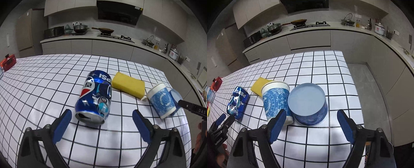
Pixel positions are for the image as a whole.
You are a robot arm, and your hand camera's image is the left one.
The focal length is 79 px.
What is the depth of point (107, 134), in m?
0.138
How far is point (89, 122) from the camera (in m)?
0.147
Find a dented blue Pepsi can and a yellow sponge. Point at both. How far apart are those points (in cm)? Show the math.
Dented blue Pepsi can: at (95, 96), depth ≈ 13.0 cm
Yellow sponge: at (128, 84), depth ≈ 21.6 cm
Difference in the image plane ≈ 9.0 cm
Depth difference = 21.6 − 13.0 = 8.6 cm
Straight-line distance = √(difference in the image plane² + depth difference²) = √(9.0² + 8.6²) = 12.4 cm
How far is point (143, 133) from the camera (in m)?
0.071
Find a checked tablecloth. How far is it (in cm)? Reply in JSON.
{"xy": [38, 84], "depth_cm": 21.4}
